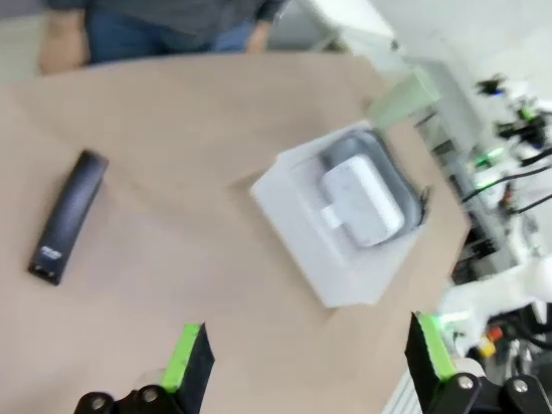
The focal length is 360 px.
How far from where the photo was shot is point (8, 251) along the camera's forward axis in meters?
0.257

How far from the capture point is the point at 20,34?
1.229 meters

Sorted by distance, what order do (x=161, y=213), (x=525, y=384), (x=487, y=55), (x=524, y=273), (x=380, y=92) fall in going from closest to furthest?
(x=525, y=384) → (x=161, y=213) → (x=524, y=273) → (x=380, y=92) → (x=487, y=55)

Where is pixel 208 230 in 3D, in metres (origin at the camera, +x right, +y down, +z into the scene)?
(-0.077, 0.026, 0.406)

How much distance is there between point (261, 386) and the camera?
36.0 cm

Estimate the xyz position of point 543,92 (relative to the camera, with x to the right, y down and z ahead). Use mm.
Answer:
(2459, -1110, 2609)

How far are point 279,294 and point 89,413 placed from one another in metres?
0.360

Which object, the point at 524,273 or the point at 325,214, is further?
the point at 524,273

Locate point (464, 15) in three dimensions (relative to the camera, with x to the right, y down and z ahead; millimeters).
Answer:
(1808, -1910, 2882)

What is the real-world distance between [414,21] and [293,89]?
11.063 feet

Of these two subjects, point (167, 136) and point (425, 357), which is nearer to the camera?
point (425, 357)

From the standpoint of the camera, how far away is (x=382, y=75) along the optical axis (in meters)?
1.026

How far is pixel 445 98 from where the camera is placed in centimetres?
202.7

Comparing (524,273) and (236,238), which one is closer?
(236,238)

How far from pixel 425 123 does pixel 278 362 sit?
214.6cm

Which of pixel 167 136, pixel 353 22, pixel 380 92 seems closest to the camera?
pixel 167 136

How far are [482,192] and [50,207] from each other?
78.49 inches

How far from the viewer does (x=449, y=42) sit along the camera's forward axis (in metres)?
3.085

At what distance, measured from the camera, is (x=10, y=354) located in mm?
223

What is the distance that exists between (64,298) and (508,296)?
36.87 inches

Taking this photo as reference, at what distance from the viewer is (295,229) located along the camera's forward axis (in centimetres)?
44.9

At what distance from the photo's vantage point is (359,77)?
0.894m

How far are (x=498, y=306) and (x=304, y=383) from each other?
0.679 meters
